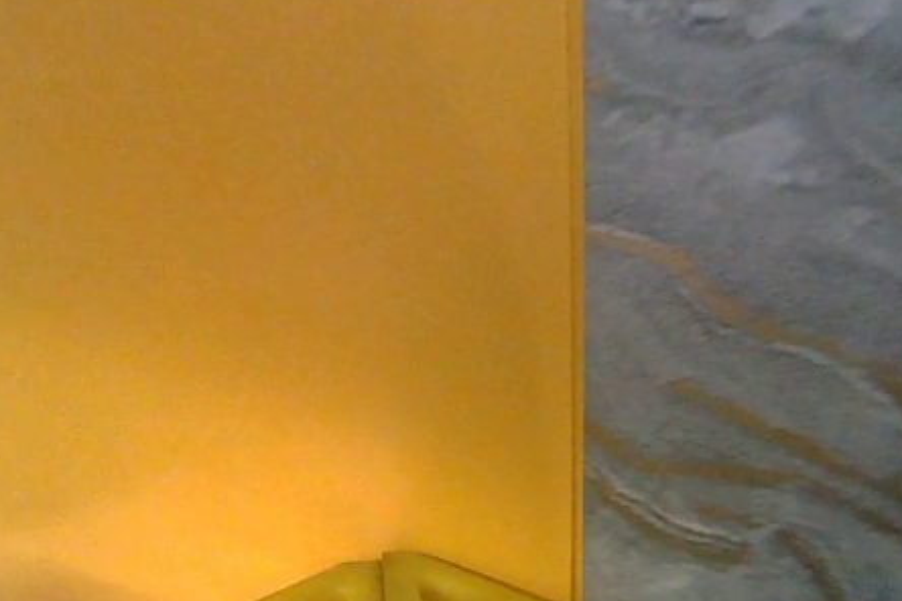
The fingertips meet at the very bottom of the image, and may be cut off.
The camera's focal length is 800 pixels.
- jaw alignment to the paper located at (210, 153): 1 inch to the left; 2 inches up
